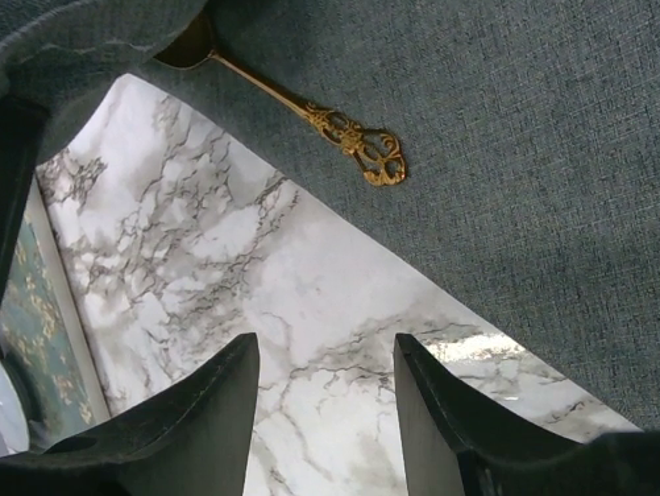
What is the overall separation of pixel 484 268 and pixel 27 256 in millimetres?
476

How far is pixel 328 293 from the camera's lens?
0.942 feet

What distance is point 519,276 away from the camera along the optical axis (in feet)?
0.69

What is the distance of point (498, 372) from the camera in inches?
9.13

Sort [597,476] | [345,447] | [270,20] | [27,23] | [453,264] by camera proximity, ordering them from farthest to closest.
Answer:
1. [345,447]
2. [270,20]
3. [453,264]
4. [27,23]
5. [597,476]

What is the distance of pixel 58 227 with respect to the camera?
477mm

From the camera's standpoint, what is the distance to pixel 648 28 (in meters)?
0.17

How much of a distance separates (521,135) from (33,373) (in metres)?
0.60

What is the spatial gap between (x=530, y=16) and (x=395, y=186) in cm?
8.7

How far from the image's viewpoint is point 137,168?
14.79 inches

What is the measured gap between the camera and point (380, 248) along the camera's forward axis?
258mm

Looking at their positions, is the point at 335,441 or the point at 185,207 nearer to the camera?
the point at 335,441

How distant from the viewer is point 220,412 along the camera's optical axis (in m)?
0.10

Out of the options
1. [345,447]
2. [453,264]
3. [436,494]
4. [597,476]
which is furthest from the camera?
[345,447]

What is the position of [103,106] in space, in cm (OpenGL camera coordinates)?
(-16.4, 10.2, -38.4)

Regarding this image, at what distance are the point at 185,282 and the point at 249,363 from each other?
0.814 ft

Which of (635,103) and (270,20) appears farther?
(270,20)

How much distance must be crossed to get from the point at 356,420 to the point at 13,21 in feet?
0.79

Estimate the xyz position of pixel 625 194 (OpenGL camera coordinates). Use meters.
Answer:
(0.106, 0.019, -0.182)

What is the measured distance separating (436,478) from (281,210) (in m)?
0.23

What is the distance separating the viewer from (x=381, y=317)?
26.8 cm

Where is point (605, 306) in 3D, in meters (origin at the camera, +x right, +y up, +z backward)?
(0.105, -0.022, -0.192)

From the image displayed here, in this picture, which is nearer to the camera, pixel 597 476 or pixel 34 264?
pixel 597 476
